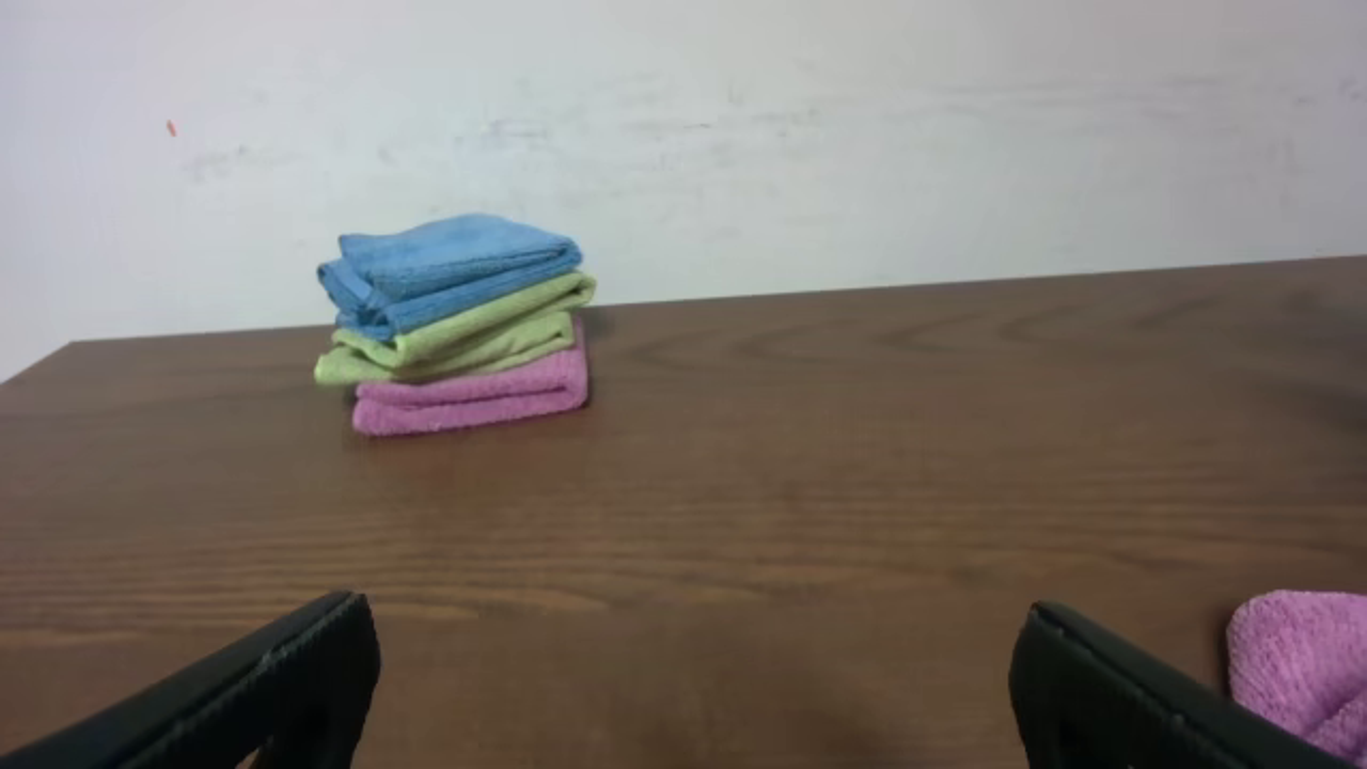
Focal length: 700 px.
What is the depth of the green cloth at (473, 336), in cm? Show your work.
Actual span ≈ 17.8 cm
Endpoints: (314, 375), (567, 314)
Span in the image = √((567 - 314)² + (375 - 314)²) = 260 px
Depth = focal length × actual span / span in the image = 700 × 17.8 / 260 = 47.9 cm
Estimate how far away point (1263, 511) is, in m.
0.349
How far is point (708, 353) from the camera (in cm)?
54.3
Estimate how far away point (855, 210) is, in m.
0.628
